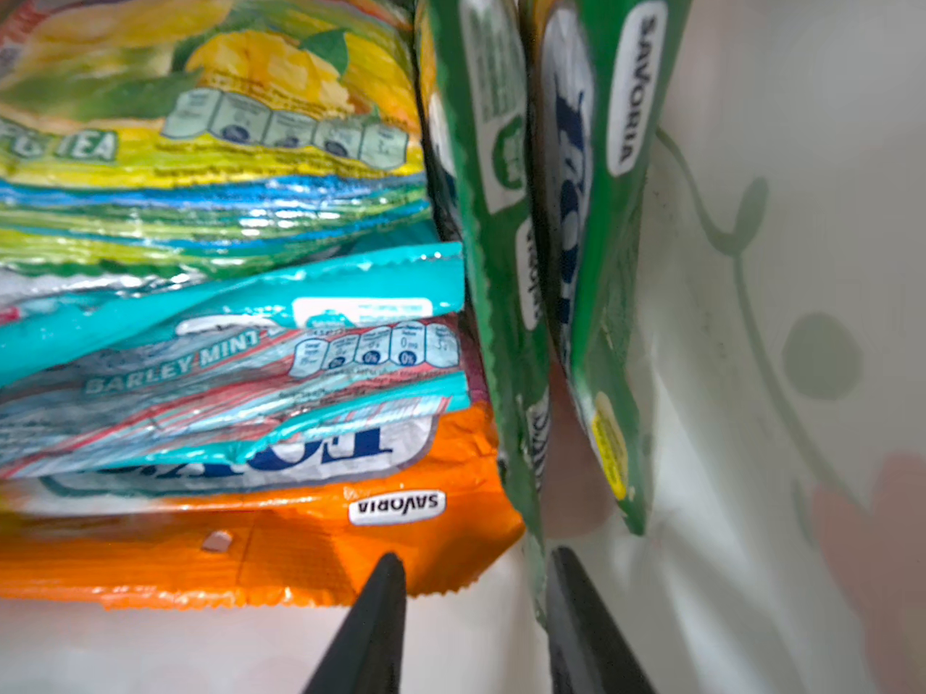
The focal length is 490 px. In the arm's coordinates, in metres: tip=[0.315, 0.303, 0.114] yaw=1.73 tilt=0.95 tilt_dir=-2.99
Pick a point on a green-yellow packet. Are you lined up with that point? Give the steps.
Green-yellow packet: pixel (131, 93)
Where the gripper would land, going straight down: (469, 574)
Offset right in the image ≈ -0.071 m
Offset up in the image ≈ 0.083 m
Image right, in the arm's axes = (cos(yaw), sin(yaw)) = (cos(1.73), sin(1.73)) = (-0.159, 0.987)
Image up, in the arm's axes = (-sin(yaw), cos(yaw)) = (-0.987, -0.159)
Move = offset right * image right + offset up * image up = -0.071 * (-0.159, 0.987) + 0.083 * (-0.987, -0.159) = (-0.071, -0.083) m
New position = tip + move = (0.315, 0.303) + (-0.071, -0.083) = (0.244, 0.220) m
Length of the move = sqrt((-0.071)^2 + (-0.083)^2) = 0.109 m
Lined up (within 0.02 m)? 0.109 >= 0.02, so no
